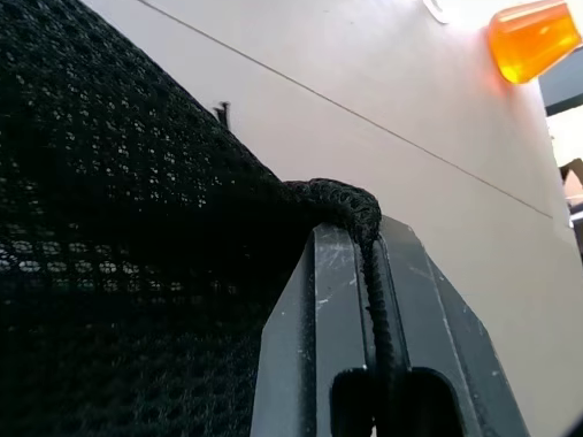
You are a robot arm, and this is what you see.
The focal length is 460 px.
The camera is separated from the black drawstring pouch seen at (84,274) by 9 centimeters.
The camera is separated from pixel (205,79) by 21 centimeters.
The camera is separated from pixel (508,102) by 54 centimeters.
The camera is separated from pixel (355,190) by 8 centimeters.
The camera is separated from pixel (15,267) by 9 centimeters.
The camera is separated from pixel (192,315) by 10 centimeters.
